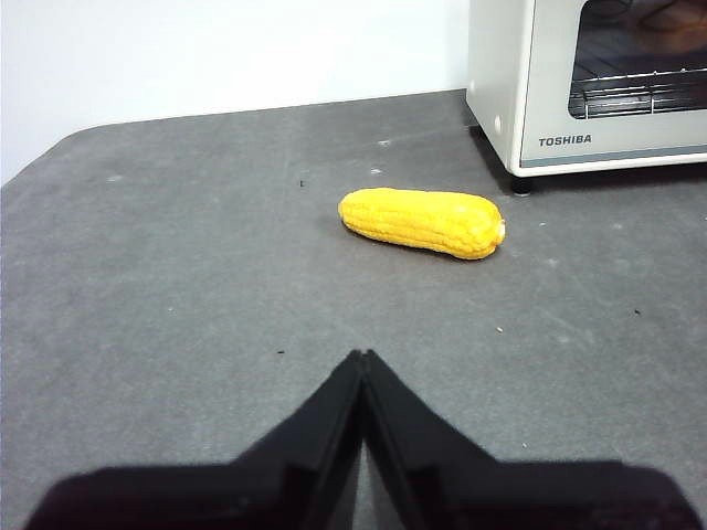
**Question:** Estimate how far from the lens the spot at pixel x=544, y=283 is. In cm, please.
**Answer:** The camera is 33.5 centimeters from the spot at pixel x=544, y=283.

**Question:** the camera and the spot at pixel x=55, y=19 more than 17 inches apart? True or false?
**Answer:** true

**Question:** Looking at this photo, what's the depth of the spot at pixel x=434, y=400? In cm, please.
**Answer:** Close to 26.2 centimeters.

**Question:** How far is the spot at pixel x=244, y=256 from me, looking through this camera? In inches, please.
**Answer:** 15.5 inches.

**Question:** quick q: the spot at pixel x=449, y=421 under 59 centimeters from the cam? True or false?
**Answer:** true

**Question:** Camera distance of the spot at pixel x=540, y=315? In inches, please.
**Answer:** Depth: 12.2 inches.

